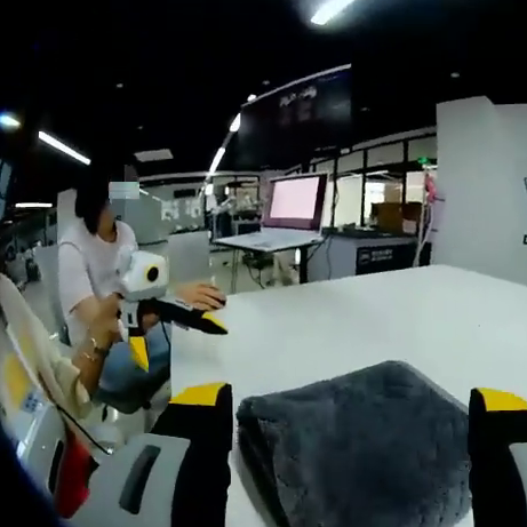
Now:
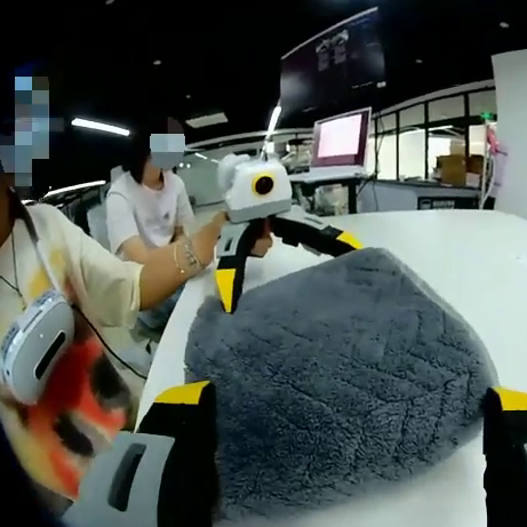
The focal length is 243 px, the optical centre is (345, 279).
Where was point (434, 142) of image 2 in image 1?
[371, 187]
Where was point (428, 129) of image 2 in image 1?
[365, 174]
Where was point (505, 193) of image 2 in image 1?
[442, 238]
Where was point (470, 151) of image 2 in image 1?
[407, 197]
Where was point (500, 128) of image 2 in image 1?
[438, 176]
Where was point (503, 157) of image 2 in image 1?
[441, 203]
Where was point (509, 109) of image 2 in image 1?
[449, 156]
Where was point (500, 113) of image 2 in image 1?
[440, 161]
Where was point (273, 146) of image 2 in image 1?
[212, 189]
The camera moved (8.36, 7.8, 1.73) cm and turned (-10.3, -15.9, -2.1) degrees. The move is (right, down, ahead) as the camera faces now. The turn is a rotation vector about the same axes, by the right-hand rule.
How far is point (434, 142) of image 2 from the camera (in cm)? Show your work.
Match in image 1: (371, 187)
Lens distortion: too large to triangulate
Depth by eye ≈ 371.7 cm
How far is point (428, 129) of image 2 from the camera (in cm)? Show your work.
Match in image 1: (365, 174)
Lens distortion: too large to triangulate
Depth by eye ≈ 375.2 cm
